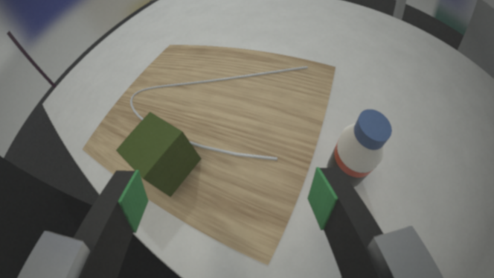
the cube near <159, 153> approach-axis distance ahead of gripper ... 87 millimetres.
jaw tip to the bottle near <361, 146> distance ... 110 millimetres.
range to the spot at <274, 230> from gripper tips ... 121 millimetres.
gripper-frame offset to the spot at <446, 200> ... Right by 292 millimetres, down by 61 millimetres and forward by 13 millimetres.
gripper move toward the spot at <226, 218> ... Left by 0 millimetres, down by 101 millimetres and forward by 66 millimetres.
